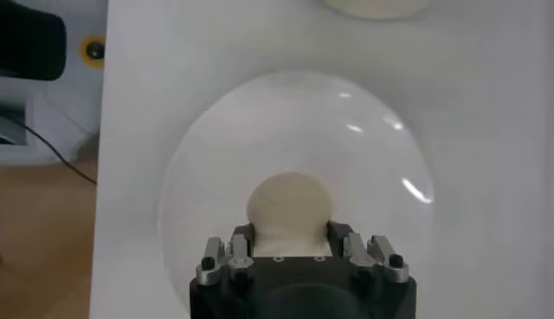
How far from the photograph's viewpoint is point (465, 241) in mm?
380

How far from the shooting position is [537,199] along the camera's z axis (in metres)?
0.406

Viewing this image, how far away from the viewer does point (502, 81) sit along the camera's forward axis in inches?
15.57

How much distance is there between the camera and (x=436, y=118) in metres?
0.372

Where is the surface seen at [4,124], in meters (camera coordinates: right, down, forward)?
(-0.701, -0.103, 0.722)

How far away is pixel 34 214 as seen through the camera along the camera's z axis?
36.26 inches

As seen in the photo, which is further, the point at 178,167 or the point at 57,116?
the point at 57,116

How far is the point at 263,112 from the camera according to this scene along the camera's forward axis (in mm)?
309

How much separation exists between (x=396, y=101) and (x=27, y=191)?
1.129 meters

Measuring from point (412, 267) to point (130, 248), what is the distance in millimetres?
325

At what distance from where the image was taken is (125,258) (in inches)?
11.46

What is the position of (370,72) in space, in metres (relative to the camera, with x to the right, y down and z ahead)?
(0.113, -0.115, 0.353)

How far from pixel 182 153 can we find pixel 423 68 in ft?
1.048

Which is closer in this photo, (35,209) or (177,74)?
(177,74)

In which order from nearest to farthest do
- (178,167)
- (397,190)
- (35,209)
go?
(178,167), (397,190), (35,209)

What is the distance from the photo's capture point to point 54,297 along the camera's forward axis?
92.9 centimetres

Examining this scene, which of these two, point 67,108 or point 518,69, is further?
point 67,108

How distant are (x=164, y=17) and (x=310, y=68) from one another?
16.9cm

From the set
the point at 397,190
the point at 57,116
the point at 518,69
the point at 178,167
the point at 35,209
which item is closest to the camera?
the point at 178,167

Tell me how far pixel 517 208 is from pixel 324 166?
299 millimetres

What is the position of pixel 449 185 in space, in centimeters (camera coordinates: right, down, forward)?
(22.6, 2.8, 37.5)

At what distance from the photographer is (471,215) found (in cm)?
38.3

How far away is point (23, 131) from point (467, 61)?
3.244ft
